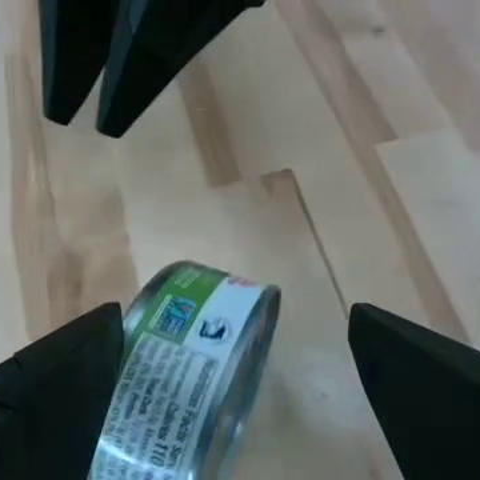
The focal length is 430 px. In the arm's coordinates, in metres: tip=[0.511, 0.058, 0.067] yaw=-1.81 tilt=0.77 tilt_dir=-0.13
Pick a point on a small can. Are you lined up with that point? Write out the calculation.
Small can: at (190, 360)
Going straight down, the gripper lands at: (240, 322)
Error right in the image ~ -0.013 m
Error up in the image ~ -0.010 m
Image right, in the arm's axes = (cos(yaw), sin(yaw)) = (cos(-1.81), sin(-1.81)) = (-0.237, -0.972)
Image up, in the arm's axes = (-sin(yaw), cos(yaw)) = (0.972, -0.237)
Move = error right * image right + error up * image up = -0.013 * (-0.237, -0.972) + (-0.010) * (0.972, -0.237) = (-0.007, 0.015) m
New position = tip + move = (0.511, 0.058) + (-0.007, 0.015) = (0.504, 0.073) m
Length of the move = sqrt((-0.007)**2 + 0.015**2) = 0.017 m
Lined up (within 0.02 m)? 0.017 < 0.02, so yes
